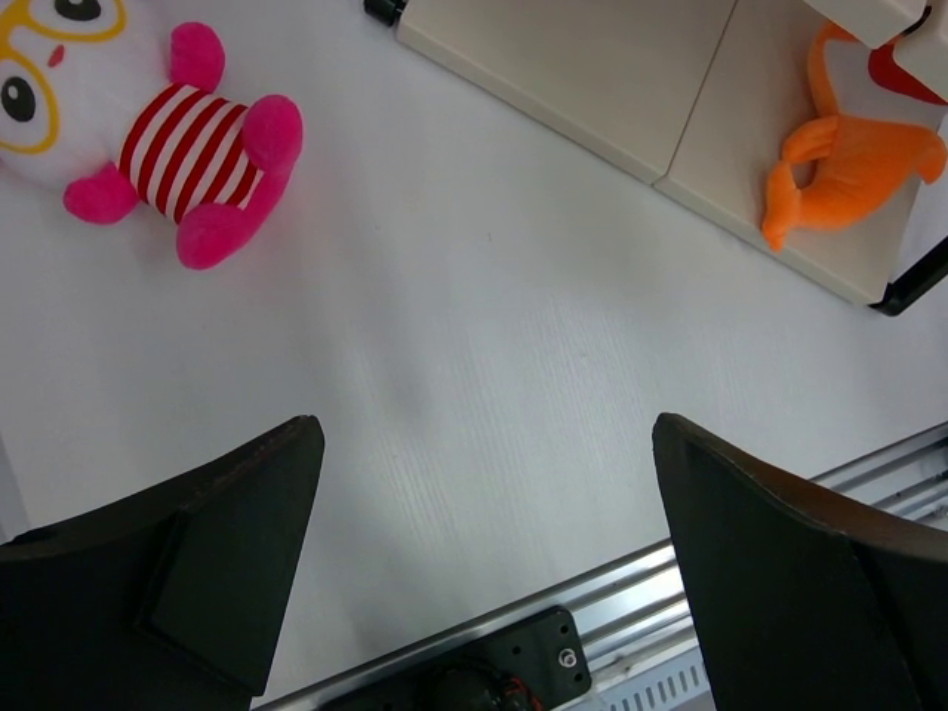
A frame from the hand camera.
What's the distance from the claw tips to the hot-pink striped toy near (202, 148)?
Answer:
0.290 metres.
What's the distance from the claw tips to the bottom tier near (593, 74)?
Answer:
0.385 metres.
